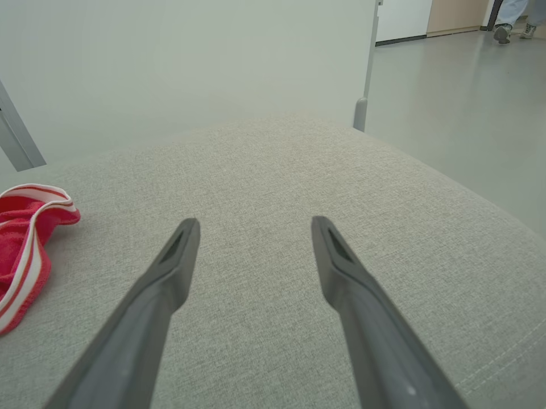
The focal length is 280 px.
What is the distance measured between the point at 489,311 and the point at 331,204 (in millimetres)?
147

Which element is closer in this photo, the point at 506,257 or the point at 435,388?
the point at 435,388

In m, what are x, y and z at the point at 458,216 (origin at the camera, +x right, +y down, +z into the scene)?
(0.178, 0.012, 0.287)

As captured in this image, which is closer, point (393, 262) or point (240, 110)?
point (393, 262)

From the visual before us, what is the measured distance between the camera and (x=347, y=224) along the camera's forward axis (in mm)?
271

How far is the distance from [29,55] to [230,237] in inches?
25.95

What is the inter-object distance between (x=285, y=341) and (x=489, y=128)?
6.342 feet

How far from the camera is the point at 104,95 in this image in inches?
25.10

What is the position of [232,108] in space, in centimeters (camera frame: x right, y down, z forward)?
(-11.6, -27.5, 79.5)

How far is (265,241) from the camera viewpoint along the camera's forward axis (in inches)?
9.85

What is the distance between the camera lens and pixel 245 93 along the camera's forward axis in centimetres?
78.8

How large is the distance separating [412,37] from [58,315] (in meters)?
4.76

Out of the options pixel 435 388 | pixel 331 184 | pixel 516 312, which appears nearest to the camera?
pixel 435 388

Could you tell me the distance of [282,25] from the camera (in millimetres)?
734

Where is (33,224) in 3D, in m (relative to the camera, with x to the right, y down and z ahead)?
(-0.186, 0.015, 0.198)

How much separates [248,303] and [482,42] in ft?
15.46

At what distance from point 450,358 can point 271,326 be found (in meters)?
0.12

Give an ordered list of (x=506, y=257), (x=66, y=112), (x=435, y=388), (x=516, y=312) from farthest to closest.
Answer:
(x=66, y=112) → (x=506, y=257) → (x=516, y=312) → (x=435, y=388)

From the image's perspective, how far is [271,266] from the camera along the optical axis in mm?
230

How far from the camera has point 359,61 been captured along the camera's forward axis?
0.89m

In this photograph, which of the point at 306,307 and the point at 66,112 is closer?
the point at 306,307

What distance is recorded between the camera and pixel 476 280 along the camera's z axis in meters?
0.23

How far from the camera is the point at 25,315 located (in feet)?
0.62
